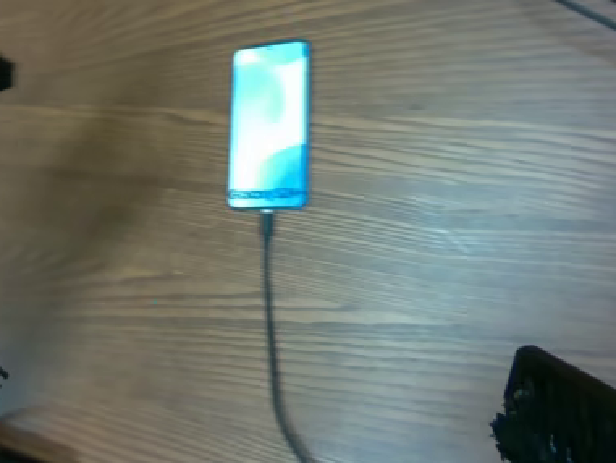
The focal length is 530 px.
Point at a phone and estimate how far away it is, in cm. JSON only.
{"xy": [269, 156], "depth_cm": 48.1}
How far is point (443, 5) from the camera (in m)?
0.452
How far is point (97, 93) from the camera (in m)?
0.586
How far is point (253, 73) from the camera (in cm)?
50.4
